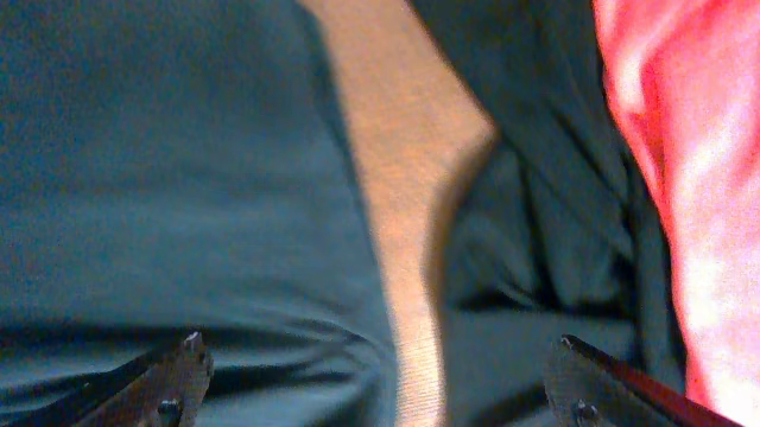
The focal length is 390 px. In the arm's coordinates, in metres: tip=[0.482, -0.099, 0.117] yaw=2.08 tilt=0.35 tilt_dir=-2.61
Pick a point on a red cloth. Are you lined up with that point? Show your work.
Red cloth: at (688, 178)
Going straight down, the gripper lands at: (379, 257)
Offset right in the picture ≈ 0.146 m
Offset up in the picture ≈ 0.044 m
Picture right, in the arm's axes = (cos(yaw), sin(yaw)) = (cos(2.08), sin(2.08)) = (-0.487, 0.873)
Picture up, in the arm's axes = (-sin(yaw), cos(yaw)) = (-0.873, -0.487)
Move = offset right × picture right + offset up × picture up = 0.146 × (-0.487, 0.873) + 0.044 × (-0.873, -0.487) = (-0.110, 0.106) m
Target = tip + move = (0.482, -0.099) + (-0.110, 0.106) = (0.372, 0.007) m
Distance to move = √((-0.110)² + 0.106²) = 0.153 m
Lined up (within 0.02 m)? 0.153 ≥ 0.02, so no
